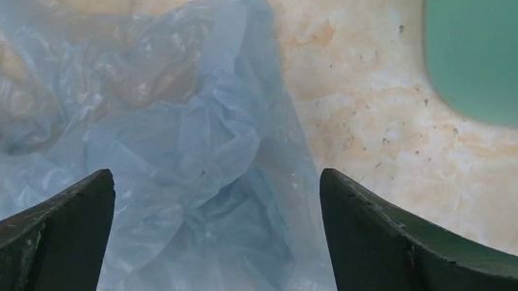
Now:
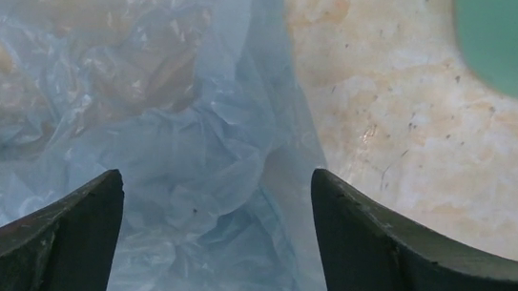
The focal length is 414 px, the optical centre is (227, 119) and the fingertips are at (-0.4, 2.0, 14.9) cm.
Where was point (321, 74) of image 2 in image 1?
[307, 90]
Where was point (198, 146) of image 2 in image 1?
[202, 126]
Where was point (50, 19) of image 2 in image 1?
[64, 30]
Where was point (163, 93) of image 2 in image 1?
[165, 96]
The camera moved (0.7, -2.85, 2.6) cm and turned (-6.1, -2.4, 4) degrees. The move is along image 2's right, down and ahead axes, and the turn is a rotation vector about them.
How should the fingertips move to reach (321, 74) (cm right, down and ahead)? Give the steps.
Match in image 1: (307, 90)
Lens distortion: small
Without the rotation = (307, 90) rotated by (6.1, 2.4, -4) degrees = (323, 38)
Shift in y = 38 − 74 = -36 px
Pixels from centre = 38 − 119 = -81 px
Depth = (focal length × move down − pixels from centre × move ahead) / shift = (414 × (-2.85) − (-81) × 2.6) / (-36) = (-1179.9 − (-210.6)) / (-36) = -969.3 / (-36) = 26.9 cm
Right of the camera = (x − centre x) × depth / focal length = (321 − 227) × 26.9 / 414 = 6.1 cm
Down from the camera = (y − centre y) × depth / focal length = (74 − 119) × 26.9 / 414 = -2.9 cm
From the fingertips = (right, down, depth) − fingertips = (6.1, -2.9, 26.9) − (-0.4, 2.0, 14.9) = (6.5, -4.9, 12.0) cm
Between the fingers? no
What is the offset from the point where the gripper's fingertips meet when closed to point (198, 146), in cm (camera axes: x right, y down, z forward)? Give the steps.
Match in image 1: (202, 126)
Lens distortion: small
Without the rotation = (202, 126) rotated by (6.1, 2.4, -4) degrees = (218, 83)
Shift in y = 83 − 146 = -63 px
Pixels from centre = 83 − 119 = -36 px
Depth = (focal length × move down − pixels from centre × move ahead) / shift = (414 × (-2.85) − (-36) × 2.6) / (-63) = (-1179.9 − (-93.6)) / (-63) = -1086.3 / (-63) = 17.2 cm
Right of the camera = (x − centre x) × depth / focal length = (198 − 227) × 17.2 / 414 = -1.2 cm
Down from the camera = (y − centre y) × depth / focal length = (146 − 119) × 17.2 / 414 = 1.1 cm
From the fingertips = (right, down, depth) − fingertips = (-1.2, 1.1, 17.2) − (-0.4, 2.0, 14.9) = (-0.8, -0.9, 2.3) cm
Between the fingers? no
